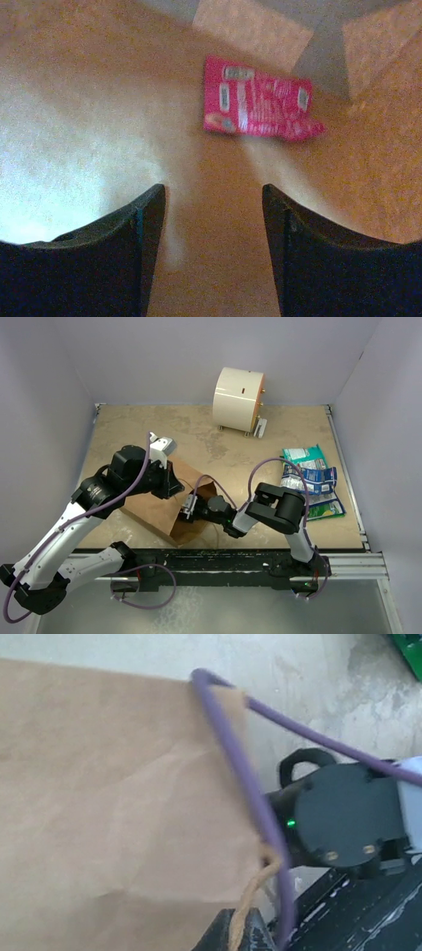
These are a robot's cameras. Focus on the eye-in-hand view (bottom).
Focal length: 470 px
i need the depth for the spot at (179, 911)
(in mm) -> 208 mm
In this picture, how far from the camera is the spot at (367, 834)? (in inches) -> 9.5 in
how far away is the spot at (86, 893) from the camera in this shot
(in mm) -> 211 mm
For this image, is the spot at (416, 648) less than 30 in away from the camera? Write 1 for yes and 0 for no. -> 1
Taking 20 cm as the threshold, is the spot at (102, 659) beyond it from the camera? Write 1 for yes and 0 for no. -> 1
